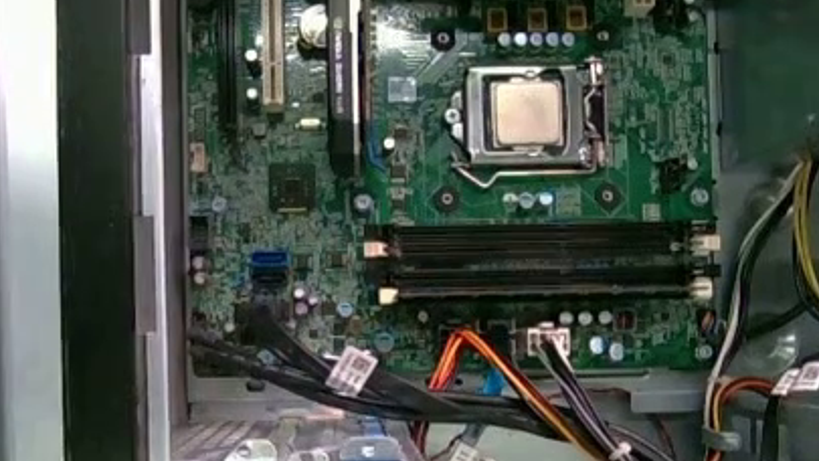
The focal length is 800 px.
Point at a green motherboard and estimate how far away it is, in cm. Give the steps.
Position in the image: (504, 176)
Opposite edges: (188, 113), (706, 108)
Apparent size = √((706 − 188)² + (113 − 108)²) = 518 px
True size ≈ 24.1 cm
Depth = focal length × true size / apparent size = 800 × 24.1 / 518 = 37.2 cm
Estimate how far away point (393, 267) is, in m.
0.358
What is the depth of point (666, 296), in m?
0.368
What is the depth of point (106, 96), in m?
0.211
